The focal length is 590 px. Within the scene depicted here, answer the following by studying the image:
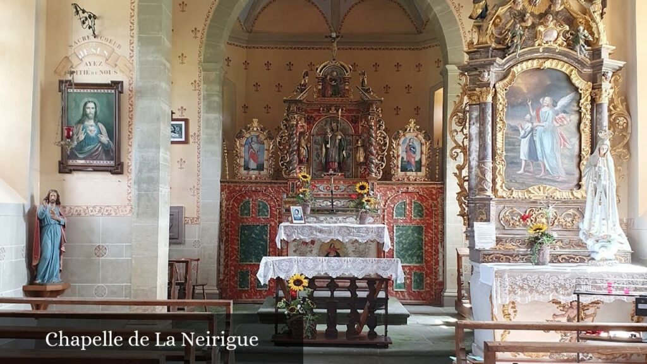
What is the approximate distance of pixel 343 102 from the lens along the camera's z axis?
1270 cm

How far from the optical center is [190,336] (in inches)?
190

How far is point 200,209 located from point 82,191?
4.03 metres

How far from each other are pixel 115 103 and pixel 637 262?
7.49m

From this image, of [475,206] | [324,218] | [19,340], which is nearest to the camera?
[19,340]

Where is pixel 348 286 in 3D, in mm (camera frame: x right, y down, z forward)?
(363, 1520, 8555)

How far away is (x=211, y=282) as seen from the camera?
12.0 metres

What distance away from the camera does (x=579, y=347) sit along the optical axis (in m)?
4.36

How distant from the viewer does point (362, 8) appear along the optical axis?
15828 mm

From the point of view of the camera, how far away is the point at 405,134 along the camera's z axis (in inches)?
492

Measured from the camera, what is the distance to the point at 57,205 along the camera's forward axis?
25.1 feet

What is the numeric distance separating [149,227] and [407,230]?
604 centimetres

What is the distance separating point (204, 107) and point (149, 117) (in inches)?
154

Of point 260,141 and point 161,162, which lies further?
point 260,141

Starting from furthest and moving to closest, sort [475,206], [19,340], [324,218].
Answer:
[324,218], [475,206], [19,340]

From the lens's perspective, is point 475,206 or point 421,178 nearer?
point 475,206

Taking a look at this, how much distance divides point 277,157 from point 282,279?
6343 mm

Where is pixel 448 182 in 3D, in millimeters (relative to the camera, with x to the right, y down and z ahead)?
(2561, 19, 12016)

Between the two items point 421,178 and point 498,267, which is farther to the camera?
point 421,178

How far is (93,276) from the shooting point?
26.5 ft

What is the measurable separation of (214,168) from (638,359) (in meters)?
8.24

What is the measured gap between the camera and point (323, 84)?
12.9 meters

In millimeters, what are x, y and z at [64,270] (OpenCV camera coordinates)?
(-3545, 1216, 8062)
